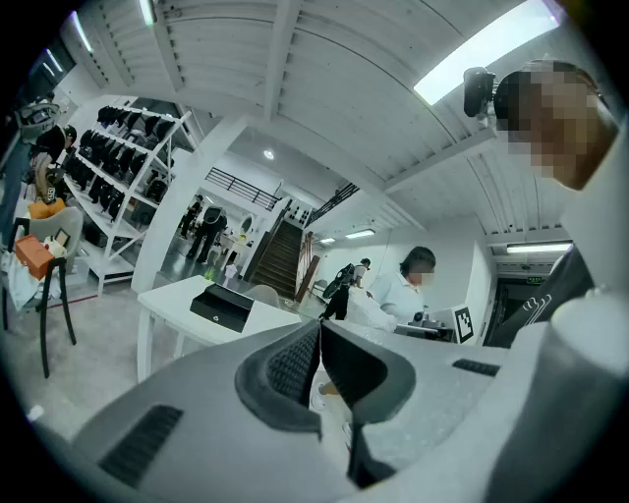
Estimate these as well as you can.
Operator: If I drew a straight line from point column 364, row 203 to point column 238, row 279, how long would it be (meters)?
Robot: ~3.15 m
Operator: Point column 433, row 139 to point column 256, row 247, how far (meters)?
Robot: Looks like 3.67 m.
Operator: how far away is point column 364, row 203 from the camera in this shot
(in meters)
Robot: I'd estimate 2.95 m.
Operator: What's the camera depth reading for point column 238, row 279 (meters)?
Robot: Estimated at 3.00 m.
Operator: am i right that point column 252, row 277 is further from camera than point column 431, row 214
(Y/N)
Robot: Y
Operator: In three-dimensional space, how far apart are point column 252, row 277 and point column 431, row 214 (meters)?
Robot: They're about 4.01 m apart.
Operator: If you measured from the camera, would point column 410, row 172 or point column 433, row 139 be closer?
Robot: Point column 433, row 139 is closest.
